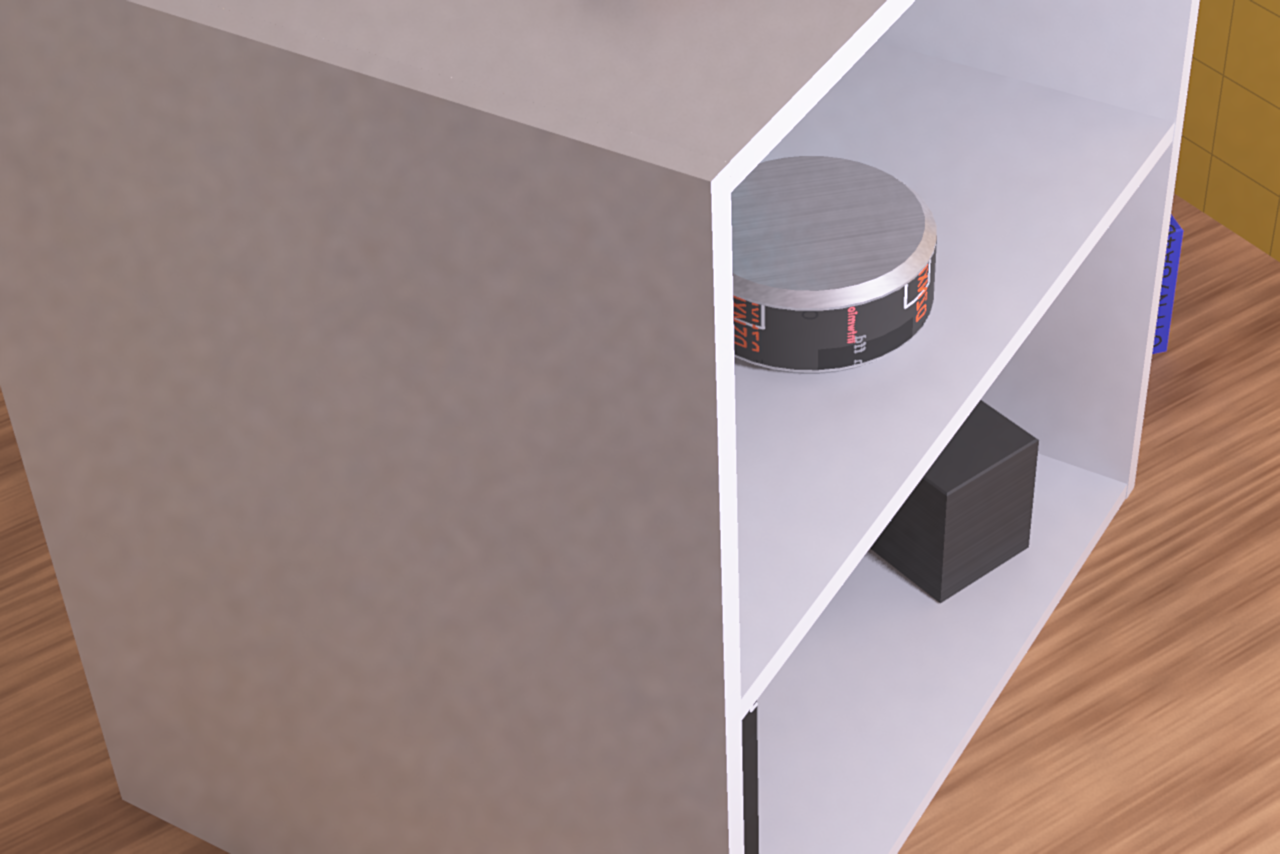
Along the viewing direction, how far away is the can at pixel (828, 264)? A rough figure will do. It's roughly 30 inches from the lens.
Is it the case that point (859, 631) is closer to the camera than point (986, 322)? No
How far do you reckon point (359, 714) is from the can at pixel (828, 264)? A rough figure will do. Estimated: 8 inches.
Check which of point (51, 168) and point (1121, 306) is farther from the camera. Point (1121, 306) is the farther one.
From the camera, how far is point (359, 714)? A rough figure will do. Maybe 30 inches.
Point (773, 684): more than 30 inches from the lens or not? Yes
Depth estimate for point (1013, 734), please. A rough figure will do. 35 inches from the camera.
